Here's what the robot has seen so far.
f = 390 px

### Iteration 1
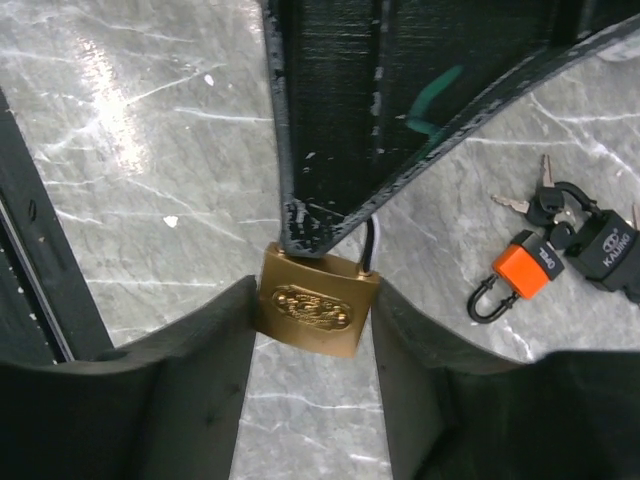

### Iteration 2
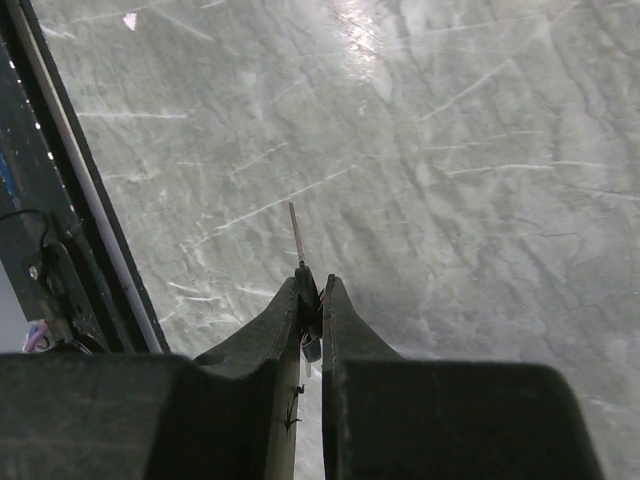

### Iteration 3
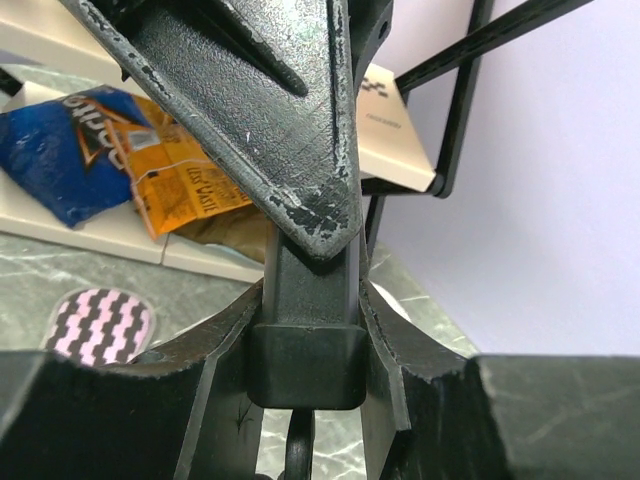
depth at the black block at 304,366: 8 cm
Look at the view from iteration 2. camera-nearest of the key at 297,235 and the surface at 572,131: the surface at 572,131
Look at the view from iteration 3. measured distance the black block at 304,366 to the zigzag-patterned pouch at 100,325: 37 cm
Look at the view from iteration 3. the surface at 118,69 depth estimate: 29 cm
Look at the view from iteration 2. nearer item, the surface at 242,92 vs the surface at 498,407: the surface at 498,407
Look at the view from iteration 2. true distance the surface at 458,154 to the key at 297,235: 8 cm
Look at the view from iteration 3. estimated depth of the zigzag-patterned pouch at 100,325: 37 cm
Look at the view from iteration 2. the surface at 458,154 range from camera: 15 cm
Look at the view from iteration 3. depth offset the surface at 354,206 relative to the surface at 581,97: -36 cm
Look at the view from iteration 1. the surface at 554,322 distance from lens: 35 cm
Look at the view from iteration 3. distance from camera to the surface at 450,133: 42 cm
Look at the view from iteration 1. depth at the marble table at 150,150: 28 cm
